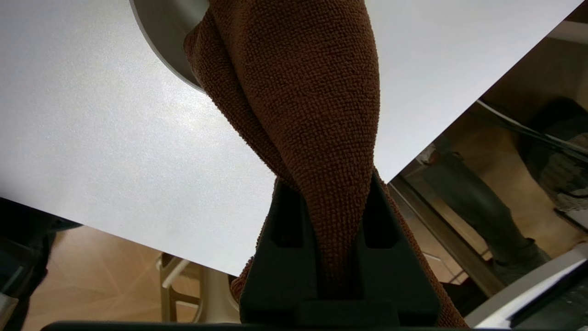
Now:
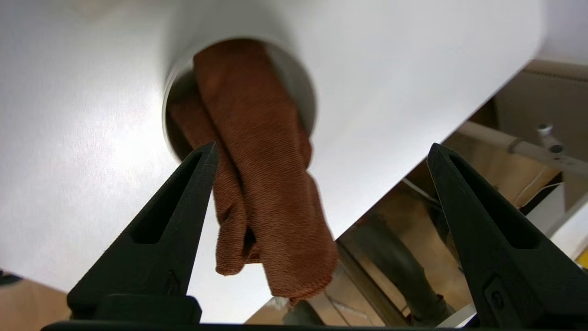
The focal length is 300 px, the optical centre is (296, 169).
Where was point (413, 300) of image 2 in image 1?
[495, 244]
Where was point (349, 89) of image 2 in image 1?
out of view
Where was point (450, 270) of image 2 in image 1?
[542, 212]
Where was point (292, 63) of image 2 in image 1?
out of view
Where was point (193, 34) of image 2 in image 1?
out of view
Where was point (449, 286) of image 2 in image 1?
[541, 229]
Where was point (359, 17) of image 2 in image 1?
out of view
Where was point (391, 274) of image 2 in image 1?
[469, 216]
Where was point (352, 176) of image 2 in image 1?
[419, 89]
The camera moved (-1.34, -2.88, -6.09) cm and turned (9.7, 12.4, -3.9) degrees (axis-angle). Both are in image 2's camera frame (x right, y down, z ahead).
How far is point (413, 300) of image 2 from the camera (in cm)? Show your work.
In image 1: (495, 244)
Lens distortion: small
Corrected for the turn = (495, 244) rotated by (-9.7, -12.4, 3.9) degrees = (414, 300)
Disparity in x = 414 − 413 = 1 px, too small to triangulate
Depth by eye ≈ 132.9 cm
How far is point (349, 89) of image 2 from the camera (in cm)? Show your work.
In image 1: out of view, so can't triangulate
Depth by eye ≈ 32.8 cm
